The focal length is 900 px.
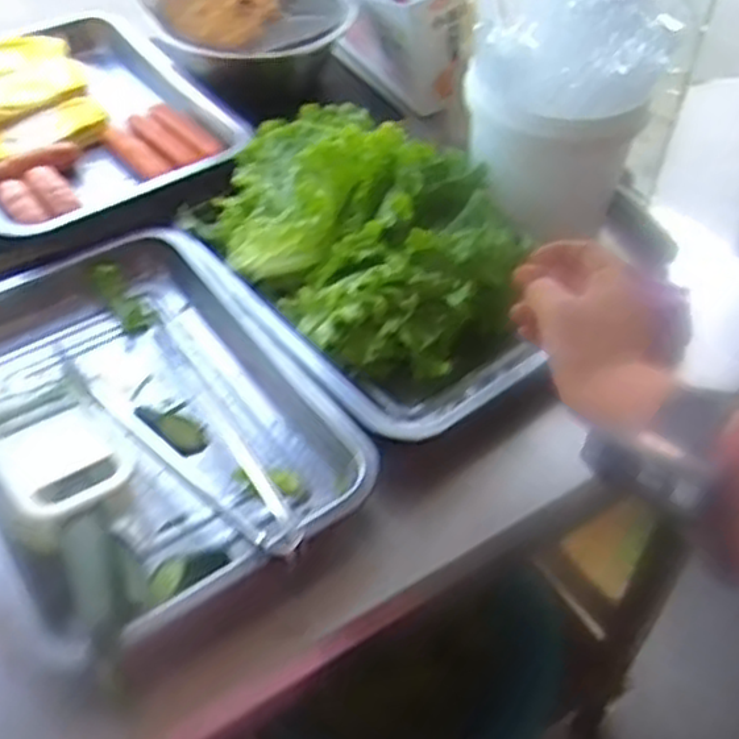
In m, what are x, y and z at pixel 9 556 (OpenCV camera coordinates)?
(-0.234, 0.122, 0.585)

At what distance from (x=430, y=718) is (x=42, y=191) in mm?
792

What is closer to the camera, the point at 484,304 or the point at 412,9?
the point at 484,304

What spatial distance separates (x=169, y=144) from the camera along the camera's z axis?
34.59 inches

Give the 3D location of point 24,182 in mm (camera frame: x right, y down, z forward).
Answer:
(-320, -173, 812)

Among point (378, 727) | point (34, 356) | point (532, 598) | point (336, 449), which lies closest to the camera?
point (336, 449)

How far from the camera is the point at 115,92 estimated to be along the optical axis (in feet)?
3.120

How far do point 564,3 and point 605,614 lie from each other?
87.0 cm

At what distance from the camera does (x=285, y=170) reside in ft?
2.684

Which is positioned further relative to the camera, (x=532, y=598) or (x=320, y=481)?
(x=532, y=598)

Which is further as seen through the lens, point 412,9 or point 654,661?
point 654,661

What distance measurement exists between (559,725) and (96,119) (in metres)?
0.994

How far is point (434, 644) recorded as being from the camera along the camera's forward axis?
3.823 feet

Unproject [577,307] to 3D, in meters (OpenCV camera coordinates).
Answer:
(0.128, -0.039, 0.556)

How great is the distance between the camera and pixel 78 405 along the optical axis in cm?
69.7

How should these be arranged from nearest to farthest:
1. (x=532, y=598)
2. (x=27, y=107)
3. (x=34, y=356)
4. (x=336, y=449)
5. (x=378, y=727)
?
1. (x=336, y=449)
2. (x=34, y=356)
3. (x=27, y=107)
4. (x=378, y=727)
5. (x=532, y=598)

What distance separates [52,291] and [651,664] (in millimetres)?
1051

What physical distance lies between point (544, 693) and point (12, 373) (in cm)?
88.4

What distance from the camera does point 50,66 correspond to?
92.3cm

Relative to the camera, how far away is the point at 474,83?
2.534ft

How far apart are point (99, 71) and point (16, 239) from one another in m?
0.294

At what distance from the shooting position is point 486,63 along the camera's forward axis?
2.446 ft

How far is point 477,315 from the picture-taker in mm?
768
